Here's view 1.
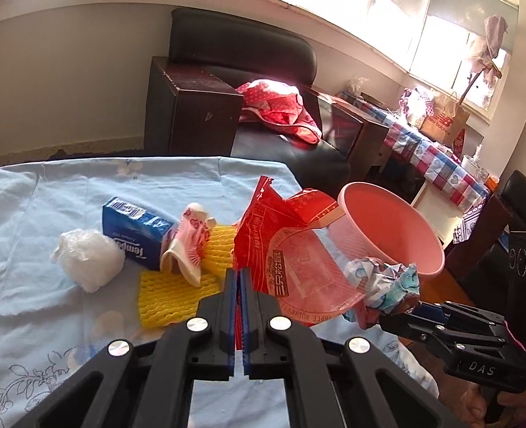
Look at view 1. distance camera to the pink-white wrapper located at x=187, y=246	236 millimetres.
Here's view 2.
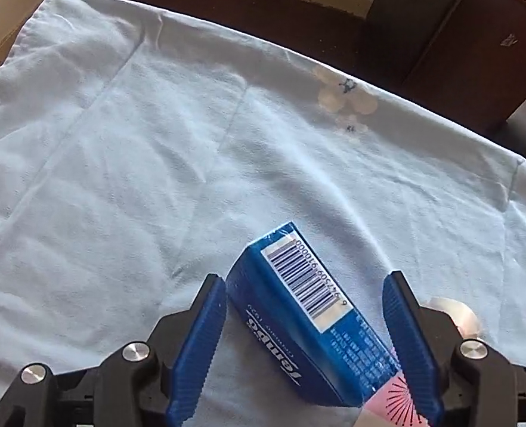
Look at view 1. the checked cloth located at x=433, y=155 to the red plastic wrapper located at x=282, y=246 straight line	1566 millimetres.
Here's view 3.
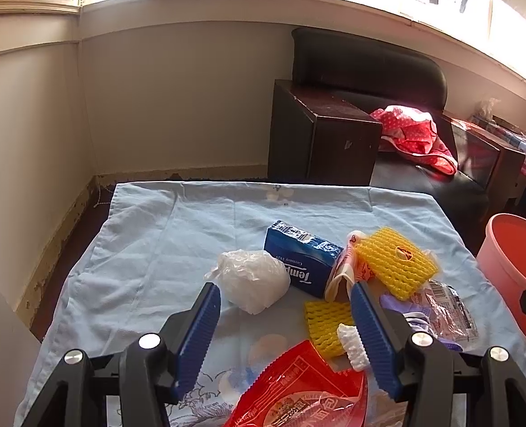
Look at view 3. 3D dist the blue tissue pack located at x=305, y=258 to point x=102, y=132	1325 millimetres.
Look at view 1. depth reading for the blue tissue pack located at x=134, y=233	214 millimetres.
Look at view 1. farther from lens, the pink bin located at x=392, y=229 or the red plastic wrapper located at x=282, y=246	The pink bin.
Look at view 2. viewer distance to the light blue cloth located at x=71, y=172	191 millimetres.
